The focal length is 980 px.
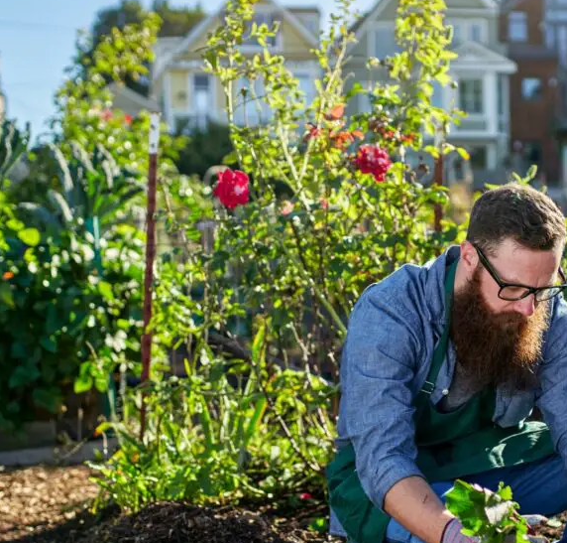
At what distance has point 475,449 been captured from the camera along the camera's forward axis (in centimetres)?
252

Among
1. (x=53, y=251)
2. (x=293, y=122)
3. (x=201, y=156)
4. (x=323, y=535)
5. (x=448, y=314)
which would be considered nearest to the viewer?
(x=448, y=314)

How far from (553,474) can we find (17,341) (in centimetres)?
301

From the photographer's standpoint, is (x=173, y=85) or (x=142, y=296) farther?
(x=173, y=85)

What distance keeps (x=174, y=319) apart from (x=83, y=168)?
1575 mm

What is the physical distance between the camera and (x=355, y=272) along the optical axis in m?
3.45

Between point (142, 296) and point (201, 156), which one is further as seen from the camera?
point (201, 156)

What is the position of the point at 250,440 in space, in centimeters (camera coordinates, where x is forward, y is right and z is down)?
(370, -13, 64)

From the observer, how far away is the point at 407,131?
358 cm

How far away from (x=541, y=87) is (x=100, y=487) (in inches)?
1285

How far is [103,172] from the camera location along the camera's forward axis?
5.11m

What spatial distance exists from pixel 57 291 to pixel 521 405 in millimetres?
2816

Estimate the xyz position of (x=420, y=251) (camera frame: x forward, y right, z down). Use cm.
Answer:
(352, 49, -7)

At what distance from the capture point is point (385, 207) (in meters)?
3.52

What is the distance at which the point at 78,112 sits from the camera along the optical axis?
8198mm

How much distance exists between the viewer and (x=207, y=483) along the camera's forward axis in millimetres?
3296

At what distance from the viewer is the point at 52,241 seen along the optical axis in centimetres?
477

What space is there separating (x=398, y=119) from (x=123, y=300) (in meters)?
1.92

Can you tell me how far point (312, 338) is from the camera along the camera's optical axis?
3.79 meters

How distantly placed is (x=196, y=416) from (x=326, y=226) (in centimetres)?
126

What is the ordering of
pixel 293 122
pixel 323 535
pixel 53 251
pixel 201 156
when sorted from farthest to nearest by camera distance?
1. pixel 201 156
2. pixel 53 251
3. pixel 293 122
4. pixel 323 535

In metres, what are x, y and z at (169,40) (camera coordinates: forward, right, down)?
(31.53, -3.62, -7.31)

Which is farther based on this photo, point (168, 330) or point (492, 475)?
point (168, 330)
